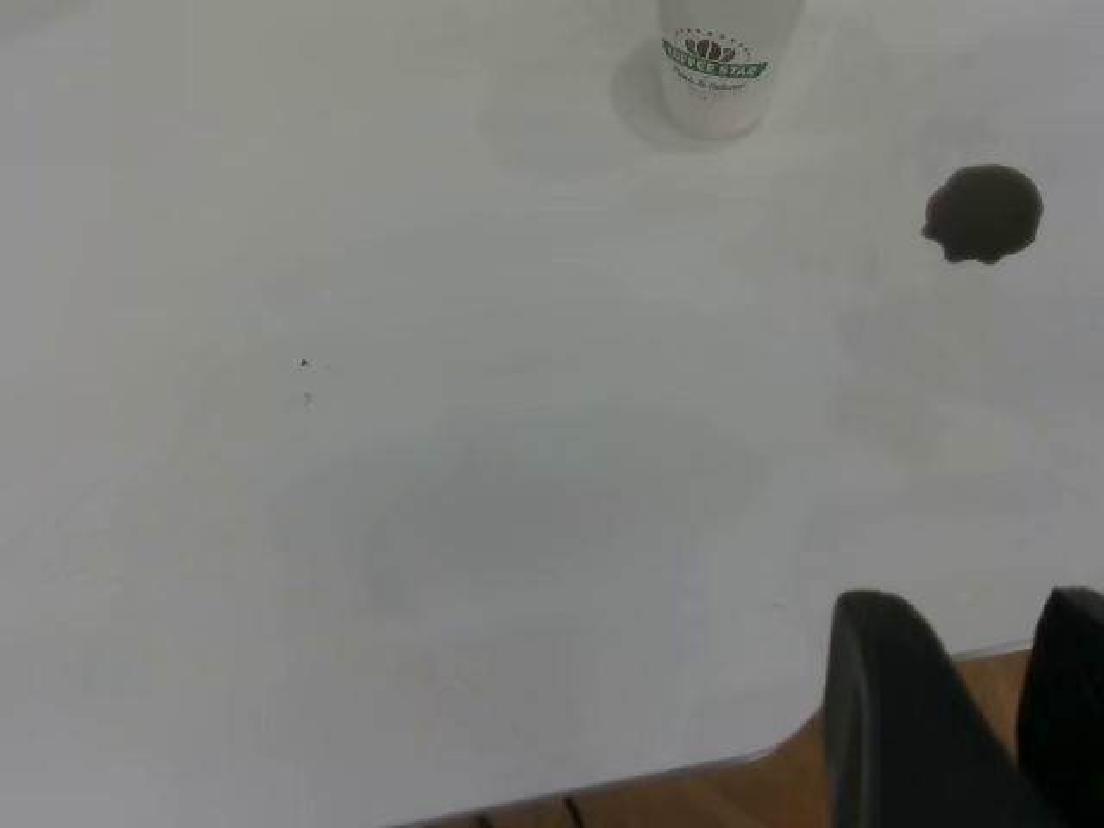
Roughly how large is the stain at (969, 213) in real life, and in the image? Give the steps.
Real size ≈ 6.1 cm
Opposite edges: (924, 211), (1041, 217)
Size in the image = √((1041 − 924)² + (217 − 211)²) = 117 px
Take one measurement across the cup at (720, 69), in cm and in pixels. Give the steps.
Real size ≈ 6.3 cm
Opposite edges: (661, 69), (778, 69)
Size in the image = 778 − 661 = 117 px
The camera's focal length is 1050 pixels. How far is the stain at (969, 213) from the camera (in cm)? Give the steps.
Depth = focal length × real size / size in the image = 1050 × 6.1 / 117 = 54.7 cm
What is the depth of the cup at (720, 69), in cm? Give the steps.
Depth = focal length × real size / size in the image = 1050 × 6.3 / 117 = 56.5 cm
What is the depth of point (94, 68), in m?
0.637
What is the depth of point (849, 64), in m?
0.621
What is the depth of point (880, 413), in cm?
52.1
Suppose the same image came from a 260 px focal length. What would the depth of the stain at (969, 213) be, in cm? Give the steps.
Depth = focal length × real size / size in the image = 260 × 6.1 / 117 = 13.6 cm
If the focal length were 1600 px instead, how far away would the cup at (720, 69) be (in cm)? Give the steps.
Depth = focal length × real size / size in the image = 1600 × 6.3 / 117 = 86.2 cm
